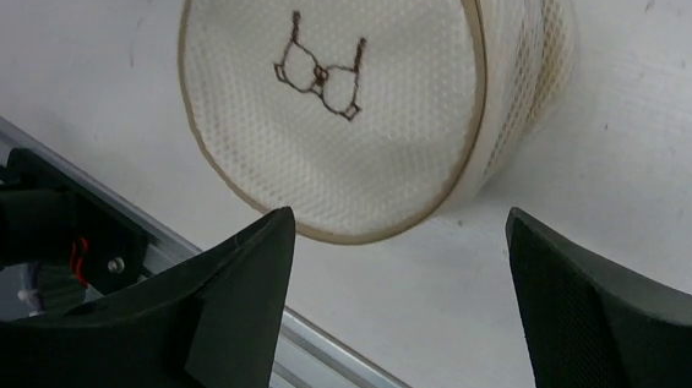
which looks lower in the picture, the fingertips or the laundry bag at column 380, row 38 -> The fingertips
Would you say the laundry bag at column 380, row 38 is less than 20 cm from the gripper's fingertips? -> Yes
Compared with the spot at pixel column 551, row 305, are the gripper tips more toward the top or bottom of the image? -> Top
